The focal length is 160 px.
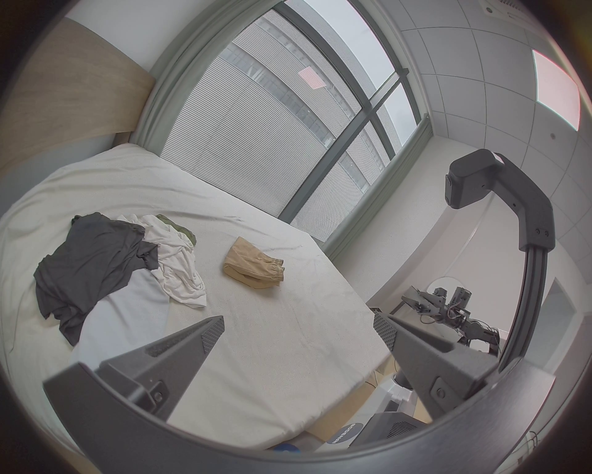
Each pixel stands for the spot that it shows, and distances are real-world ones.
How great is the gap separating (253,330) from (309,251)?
1.02 meters

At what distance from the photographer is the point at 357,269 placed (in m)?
2.12

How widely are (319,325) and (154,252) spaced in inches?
25.46

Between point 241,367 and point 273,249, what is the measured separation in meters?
0.68

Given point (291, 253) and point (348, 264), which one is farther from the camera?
point (348, 264)

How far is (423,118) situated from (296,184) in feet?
7.38

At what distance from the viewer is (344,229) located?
79.77 inches

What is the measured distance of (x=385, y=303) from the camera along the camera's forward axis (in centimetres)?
226.2

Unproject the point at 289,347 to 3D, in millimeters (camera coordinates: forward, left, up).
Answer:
(437, 17, -345)

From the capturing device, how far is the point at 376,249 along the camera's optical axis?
2.02 m

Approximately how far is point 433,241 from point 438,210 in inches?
21.93

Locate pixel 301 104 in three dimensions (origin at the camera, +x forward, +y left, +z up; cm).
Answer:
(119.5, -5.3, 120.3)

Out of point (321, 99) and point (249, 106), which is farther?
point (321, 99)

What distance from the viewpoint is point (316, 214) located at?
6.168ft

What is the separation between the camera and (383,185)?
187.7 centimetres

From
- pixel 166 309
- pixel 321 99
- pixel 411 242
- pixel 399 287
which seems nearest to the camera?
pixel 166 309

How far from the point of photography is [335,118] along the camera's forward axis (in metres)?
1.39

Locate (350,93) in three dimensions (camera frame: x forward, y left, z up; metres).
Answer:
(1.268, -0.578, 1.505)

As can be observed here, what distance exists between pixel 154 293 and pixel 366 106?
2234mm

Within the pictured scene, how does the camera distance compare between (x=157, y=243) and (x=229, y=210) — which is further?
(x=229, y=210)

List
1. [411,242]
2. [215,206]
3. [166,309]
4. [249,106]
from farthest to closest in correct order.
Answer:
[411,242] > [249,106] > [215,206] > [166,309]

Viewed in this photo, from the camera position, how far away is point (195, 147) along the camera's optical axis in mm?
1033

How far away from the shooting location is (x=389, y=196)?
2048 millimetres
